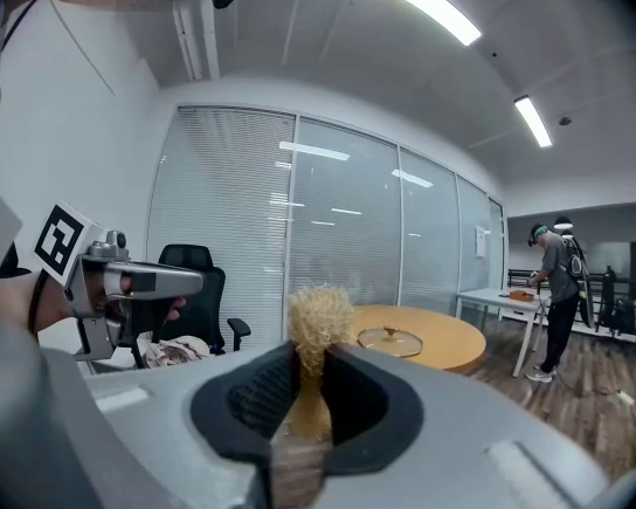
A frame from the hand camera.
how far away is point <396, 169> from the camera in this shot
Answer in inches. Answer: Approximately 68.7 in
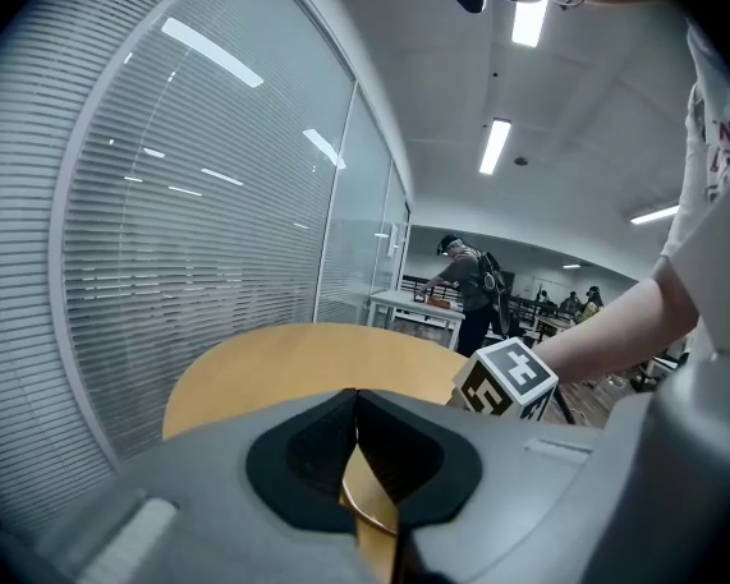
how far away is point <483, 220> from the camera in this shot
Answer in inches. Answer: Approximately 144.5 in
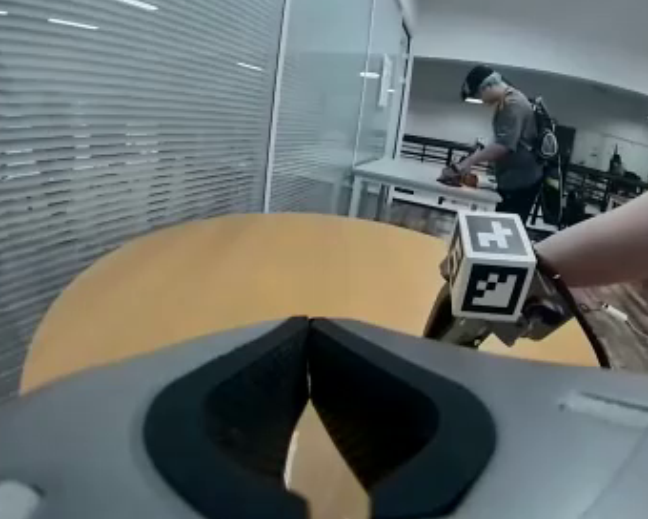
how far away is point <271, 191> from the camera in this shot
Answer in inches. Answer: Approximately 46.8 in
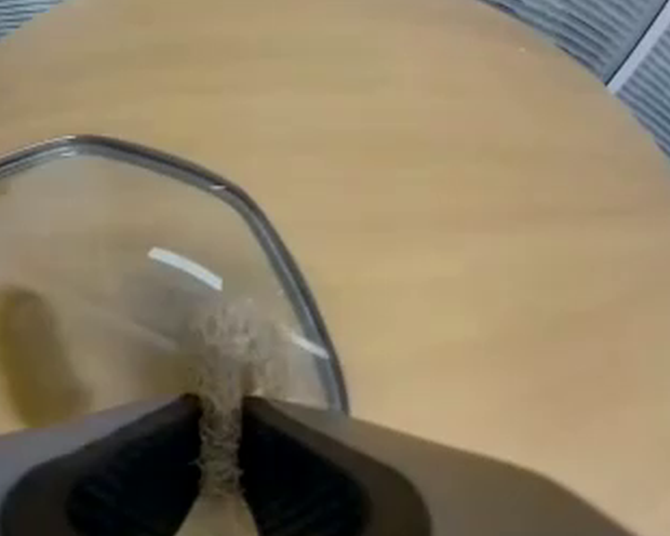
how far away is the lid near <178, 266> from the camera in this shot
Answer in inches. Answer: Approximately 6.5 in
